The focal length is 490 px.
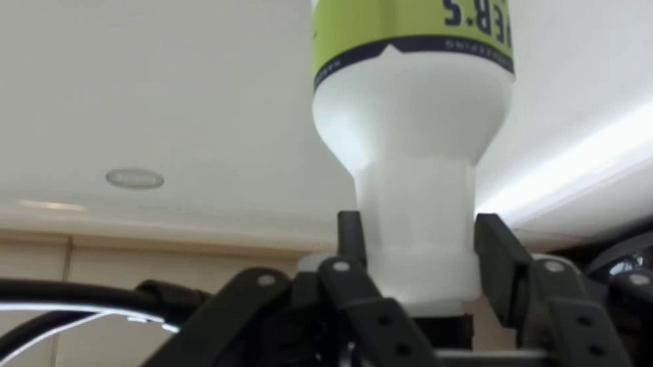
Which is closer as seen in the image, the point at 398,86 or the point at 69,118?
the point at 398,86

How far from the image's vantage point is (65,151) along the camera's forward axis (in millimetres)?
523

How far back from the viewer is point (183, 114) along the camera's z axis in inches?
18.84

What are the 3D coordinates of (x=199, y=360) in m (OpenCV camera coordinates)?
(-0.024, 0.034, 0.093)

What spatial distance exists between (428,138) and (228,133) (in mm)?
378

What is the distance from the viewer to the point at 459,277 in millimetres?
154

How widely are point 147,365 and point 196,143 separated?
0.450 meters

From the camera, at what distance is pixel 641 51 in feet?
1.480

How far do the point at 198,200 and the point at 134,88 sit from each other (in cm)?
23.5

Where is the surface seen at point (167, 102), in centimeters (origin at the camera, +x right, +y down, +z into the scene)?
(-14.6, -7.4, 46.0)

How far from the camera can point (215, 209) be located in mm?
682

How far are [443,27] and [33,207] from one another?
64.6cm

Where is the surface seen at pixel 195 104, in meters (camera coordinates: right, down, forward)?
(-0.122, -0.073, 0.464)

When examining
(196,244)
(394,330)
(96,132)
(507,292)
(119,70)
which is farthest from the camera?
(196,244)

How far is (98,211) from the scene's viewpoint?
2.185ft

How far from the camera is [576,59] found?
0.462 metres

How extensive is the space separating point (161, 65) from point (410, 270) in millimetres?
332

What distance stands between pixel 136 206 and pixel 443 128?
576 mm

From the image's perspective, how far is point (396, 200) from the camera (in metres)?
0.159

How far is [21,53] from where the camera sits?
39.4 centimetres

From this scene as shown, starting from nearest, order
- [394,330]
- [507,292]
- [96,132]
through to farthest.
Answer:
[394,330] < [507,292] < [96,132]

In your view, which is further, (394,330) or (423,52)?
(423,52)
